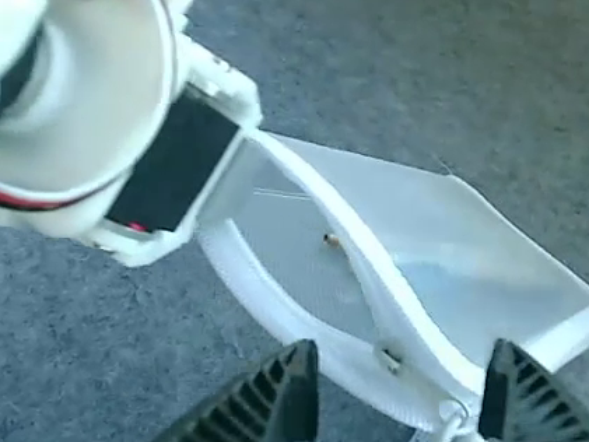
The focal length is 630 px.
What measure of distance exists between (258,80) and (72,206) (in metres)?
0.34

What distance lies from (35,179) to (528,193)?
32.5 centimetres

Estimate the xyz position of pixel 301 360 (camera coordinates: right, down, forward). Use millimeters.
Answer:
(1, 26, 119)

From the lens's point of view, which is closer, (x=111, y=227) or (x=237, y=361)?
(x=111, y=227)

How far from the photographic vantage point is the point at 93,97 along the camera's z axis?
129 mm

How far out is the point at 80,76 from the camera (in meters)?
0.13

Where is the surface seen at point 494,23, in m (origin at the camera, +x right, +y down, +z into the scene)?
(0.163, -0.161, 0.504)

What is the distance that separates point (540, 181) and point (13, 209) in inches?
13.30

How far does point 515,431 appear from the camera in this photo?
94mm

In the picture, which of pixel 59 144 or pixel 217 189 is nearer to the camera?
pixel 59 144

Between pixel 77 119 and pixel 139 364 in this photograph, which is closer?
pixel 77 119

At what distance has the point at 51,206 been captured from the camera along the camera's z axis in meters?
0.13

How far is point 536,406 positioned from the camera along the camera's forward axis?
100mm

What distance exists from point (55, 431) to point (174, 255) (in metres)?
0.11

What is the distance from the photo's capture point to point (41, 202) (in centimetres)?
13.1

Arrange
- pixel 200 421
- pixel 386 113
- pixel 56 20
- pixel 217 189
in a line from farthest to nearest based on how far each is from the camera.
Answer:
1. pixel 386 113
2. pixel 217 189
3. pixel 56 20
4. pixel 200 421

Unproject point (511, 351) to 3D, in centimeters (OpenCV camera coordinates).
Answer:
(4.1, 2.5, 11.6)

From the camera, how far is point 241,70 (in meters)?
0.47

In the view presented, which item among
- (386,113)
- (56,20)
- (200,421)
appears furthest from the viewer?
(386,113)

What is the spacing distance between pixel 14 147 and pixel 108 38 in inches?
1.13

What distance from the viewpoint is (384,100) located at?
1.462ft

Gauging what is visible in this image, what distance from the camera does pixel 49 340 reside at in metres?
0.33

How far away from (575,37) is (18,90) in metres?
0.48
